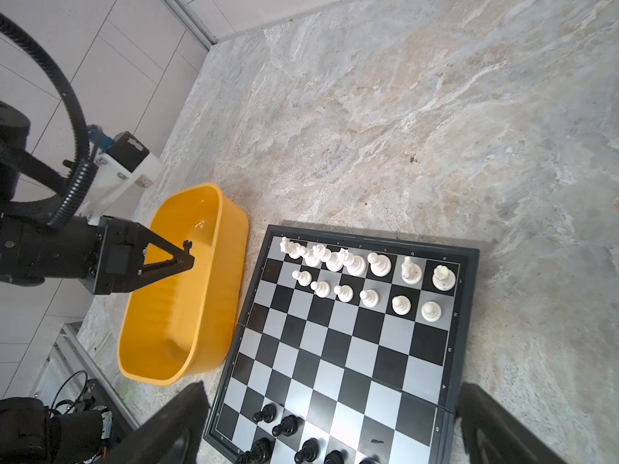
The correct sideways move for the gripper to avoid the black chessman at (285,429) is to the right.
From the camera's view, the yellow tray at (179,316) is located, with respect to the hand, on the left.
If the board at (349,366) were picked up and set down at the yellow tray at (179,316), it would have traveled across the image to the left.
the depth move for the board at (349,366) to reach the yellow tray at (179,316), relative to the camera, is farther
toward the black chessman, the camera-relative depth direction for the yellow tray at (179,316): closer
the on-screen vertical direction for getting the black chessman to the yellow tray at (179,316) is up
